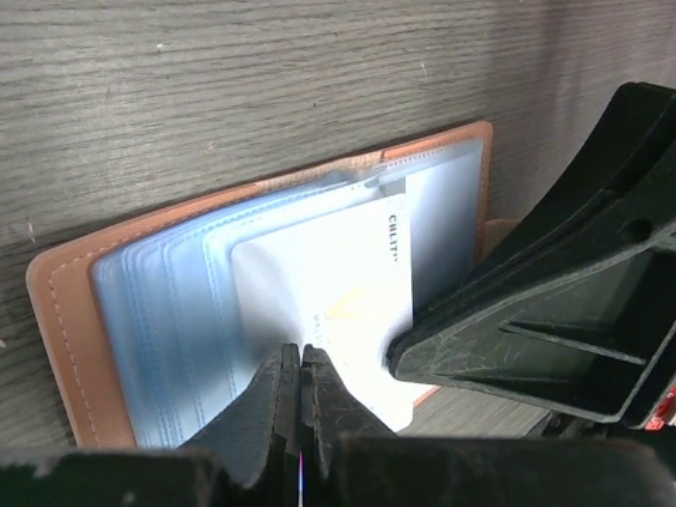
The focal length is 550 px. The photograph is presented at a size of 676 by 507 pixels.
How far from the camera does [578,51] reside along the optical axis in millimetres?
241

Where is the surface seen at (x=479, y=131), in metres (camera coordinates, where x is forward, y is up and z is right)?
(0.201, 0.043, 0.050)

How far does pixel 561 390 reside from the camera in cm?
18.7

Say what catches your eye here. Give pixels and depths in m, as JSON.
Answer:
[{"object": "white credit card", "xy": [330, 272], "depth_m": 0.151}]

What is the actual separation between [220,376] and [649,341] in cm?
13.1

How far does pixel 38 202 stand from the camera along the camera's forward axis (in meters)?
0.104

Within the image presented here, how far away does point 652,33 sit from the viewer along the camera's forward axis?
290mm

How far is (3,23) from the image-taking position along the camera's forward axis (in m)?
0.093

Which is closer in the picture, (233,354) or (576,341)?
(233,354)

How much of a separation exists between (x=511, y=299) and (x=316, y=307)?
0.194ft

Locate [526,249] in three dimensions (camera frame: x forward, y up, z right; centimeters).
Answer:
(17.6, 0.1, 5.9)

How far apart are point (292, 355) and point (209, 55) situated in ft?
0.233

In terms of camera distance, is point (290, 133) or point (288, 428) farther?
point (290, 133)

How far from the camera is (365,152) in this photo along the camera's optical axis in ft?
0.541

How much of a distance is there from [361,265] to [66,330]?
79 millimetres

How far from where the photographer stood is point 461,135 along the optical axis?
192 millimetres

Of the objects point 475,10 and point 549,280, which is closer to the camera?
point 549,280

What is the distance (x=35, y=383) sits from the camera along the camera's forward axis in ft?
0.366
